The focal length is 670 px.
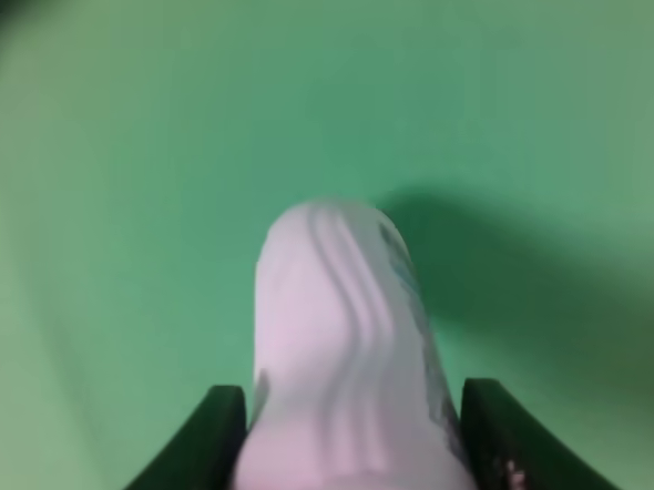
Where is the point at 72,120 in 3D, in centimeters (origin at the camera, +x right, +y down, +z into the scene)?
(-8.0, -3.9, 21.1)

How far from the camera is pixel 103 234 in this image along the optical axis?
22.0 cm

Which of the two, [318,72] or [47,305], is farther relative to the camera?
[47,305]

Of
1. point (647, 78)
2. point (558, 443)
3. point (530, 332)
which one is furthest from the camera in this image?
point (530, 332)

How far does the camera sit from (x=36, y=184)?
0.714 ft

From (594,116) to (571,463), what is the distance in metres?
0.135

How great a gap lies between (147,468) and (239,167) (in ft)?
0.434

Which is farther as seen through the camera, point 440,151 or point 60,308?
point 60,308

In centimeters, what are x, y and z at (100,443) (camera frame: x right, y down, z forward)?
(-8.2, 7.2, 24.1)

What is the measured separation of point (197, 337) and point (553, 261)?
0.389 ft

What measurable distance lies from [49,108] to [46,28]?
24mm

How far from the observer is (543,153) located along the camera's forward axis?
0.659ft

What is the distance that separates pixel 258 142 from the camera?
20.7 cm

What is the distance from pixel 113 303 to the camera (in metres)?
0.227

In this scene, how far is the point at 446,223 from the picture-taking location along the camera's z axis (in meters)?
0.209

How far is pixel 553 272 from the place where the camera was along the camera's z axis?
210 millimetres

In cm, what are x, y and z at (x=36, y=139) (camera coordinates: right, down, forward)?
(-9.2, -3.4, 21.3)

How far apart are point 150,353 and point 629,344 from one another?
157mm

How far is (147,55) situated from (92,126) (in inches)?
1.14

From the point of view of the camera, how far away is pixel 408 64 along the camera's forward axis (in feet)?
0.647

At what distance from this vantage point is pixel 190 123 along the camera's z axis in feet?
0.681

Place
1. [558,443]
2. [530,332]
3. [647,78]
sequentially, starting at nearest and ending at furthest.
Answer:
[558,443]
[647,78]
[530,332]

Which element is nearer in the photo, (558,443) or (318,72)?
(558,443)
